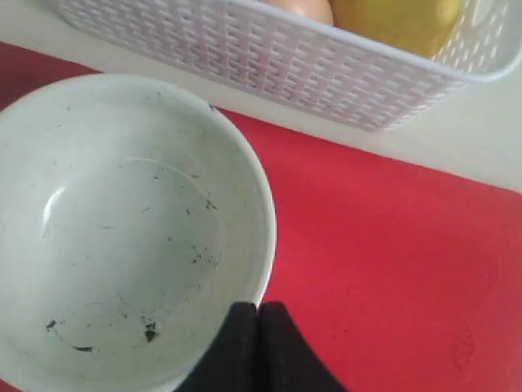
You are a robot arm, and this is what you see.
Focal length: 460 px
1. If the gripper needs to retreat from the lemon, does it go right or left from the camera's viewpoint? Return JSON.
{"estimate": "left"}
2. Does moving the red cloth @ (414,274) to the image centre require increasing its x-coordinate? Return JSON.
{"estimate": "no"}
